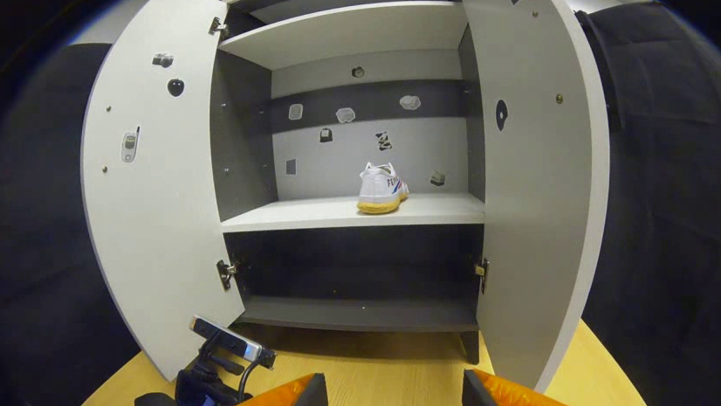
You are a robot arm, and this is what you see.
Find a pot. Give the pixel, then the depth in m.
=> The camera can't see the pot from here.
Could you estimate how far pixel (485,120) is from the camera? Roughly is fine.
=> That's 0.34 metres.
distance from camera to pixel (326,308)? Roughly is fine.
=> I'd say 0.50 metres.
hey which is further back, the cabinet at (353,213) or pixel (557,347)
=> Probably the cabinet at (353,213).
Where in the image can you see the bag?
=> I can't spot any bag.
